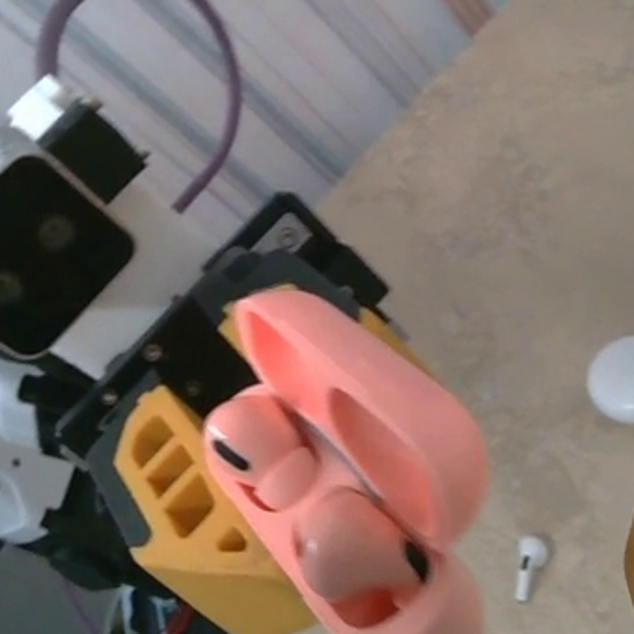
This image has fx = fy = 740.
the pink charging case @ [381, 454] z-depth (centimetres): 11.2
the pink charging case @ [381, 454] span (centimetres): 6.8
